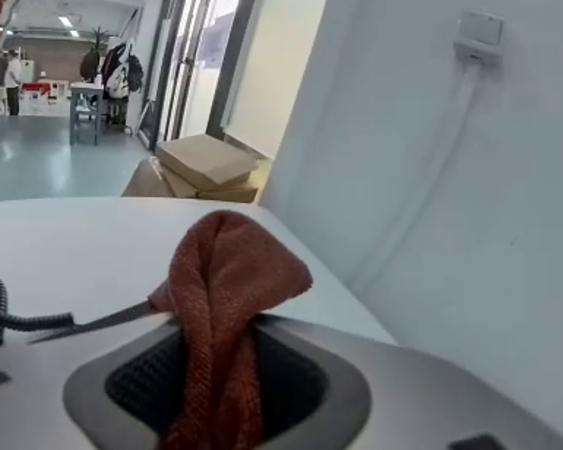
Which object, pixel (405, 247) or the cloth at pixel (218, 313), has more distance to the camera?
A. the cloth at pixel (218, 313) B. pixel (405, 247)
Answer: B
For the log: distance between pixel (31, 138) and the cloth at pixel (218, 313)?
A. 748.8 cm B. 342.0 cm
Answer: B
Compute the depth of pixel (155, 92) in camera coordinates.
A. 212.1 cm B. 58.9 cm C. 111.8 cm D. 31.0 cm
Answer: A
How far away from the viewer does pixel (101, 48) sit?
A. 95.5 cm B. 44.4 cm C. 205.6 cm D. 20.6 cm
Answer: C
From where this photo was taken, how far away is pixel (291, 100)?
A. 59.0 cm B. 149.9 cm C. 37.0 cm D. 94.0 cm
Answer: D
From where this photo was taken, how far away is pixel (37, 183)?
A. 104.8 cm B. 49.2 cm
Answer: A
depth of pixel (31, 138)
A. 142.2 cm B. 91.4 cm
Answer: A
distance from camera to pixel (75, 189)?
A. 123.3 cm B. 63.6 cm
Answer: A
